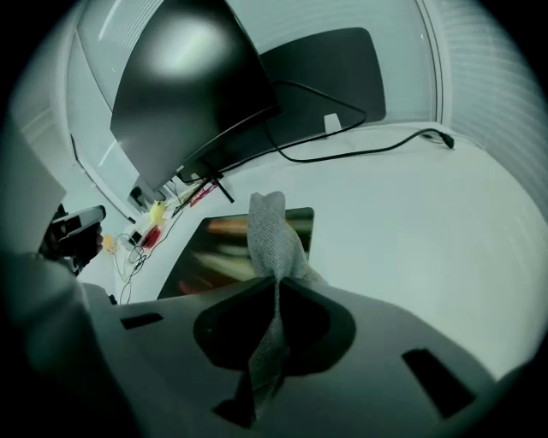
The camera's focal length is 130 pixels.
- point-to-point distance point (216, 104)–point (220, 257) (centimeters): 25
- depth reading for the grey cloth @ (272, 235) (centimeters): 13
- point (281, 232) z distance from camera (centimeters): 13
- distance camera to point (246, 253) (centimeters): 15
